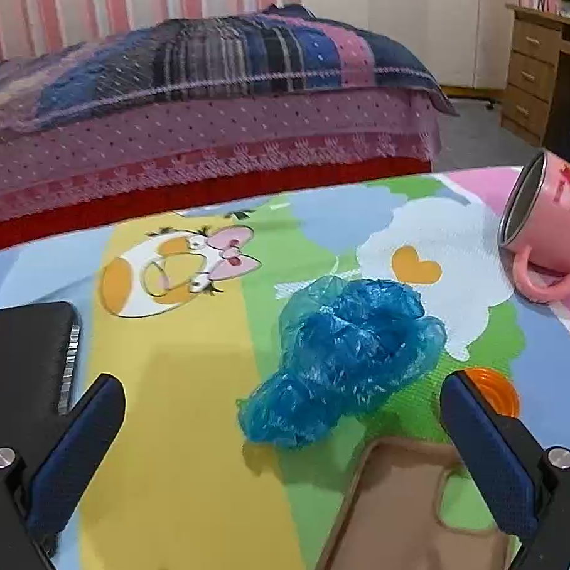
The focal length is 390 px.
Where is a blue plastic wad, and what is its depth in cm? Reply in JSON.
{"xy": [343, 364], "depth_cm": 14.4}
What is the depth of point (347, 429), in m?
0.17
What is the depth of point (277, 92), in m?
0.83
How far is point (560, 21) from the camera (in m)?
1.16
